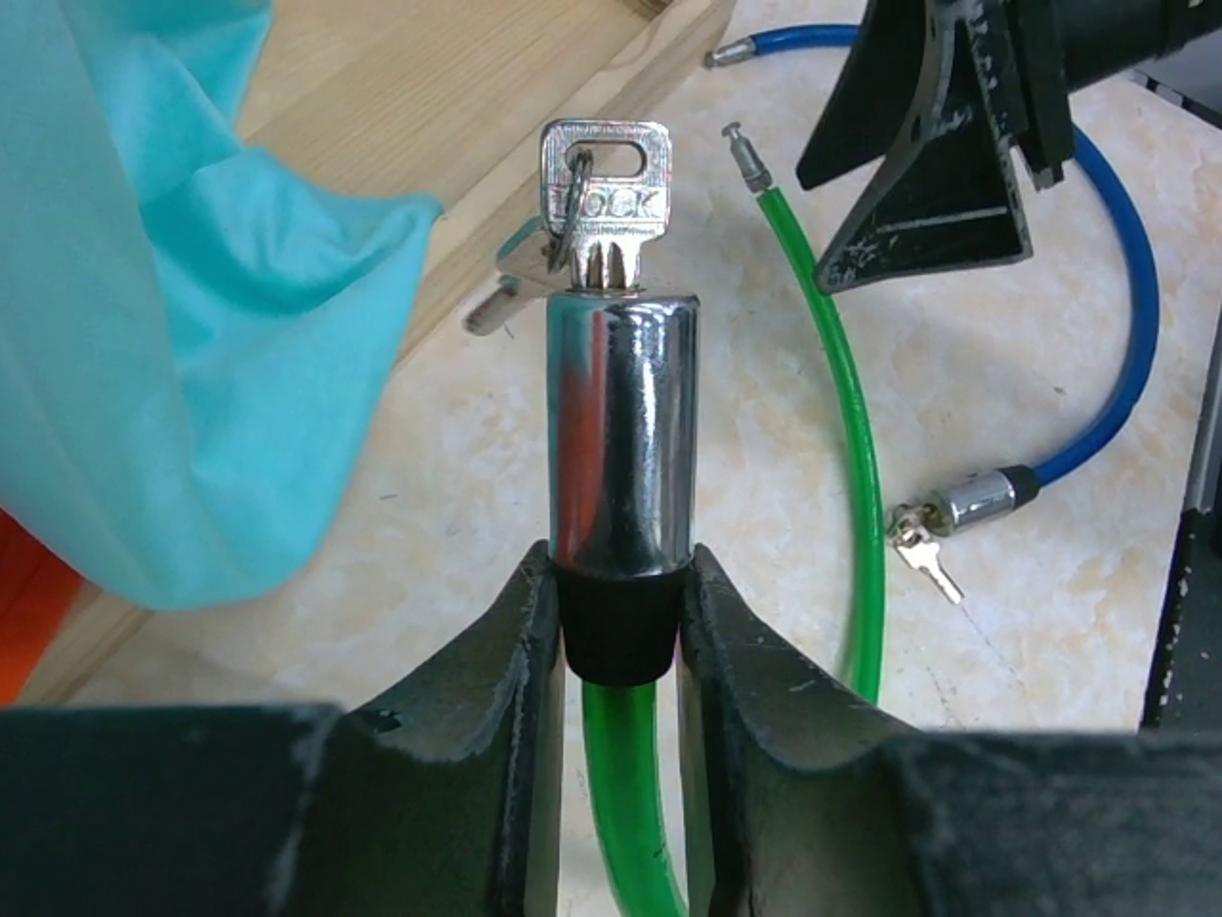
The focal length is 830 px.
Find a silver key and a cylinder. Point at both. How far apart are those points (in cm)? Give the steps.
Silver key: pixel (625, 201), depth ≈ 11.0 cm
Cylinder: pixel (625, 367), depth ≈ 10.7 cm
Offset in the image plane ≈ 2.3 cm
Depth offset = 11.0 − 10.7 = 0.3 cm
Straight-line distance = √(offset in the image plane² + depth offset²) = √(2.3² + 0.3²) = 2.3 cm
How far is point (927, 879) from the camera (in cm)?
3.9
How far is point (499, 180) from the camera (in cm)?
37.0
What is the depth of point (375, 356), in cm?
32.3
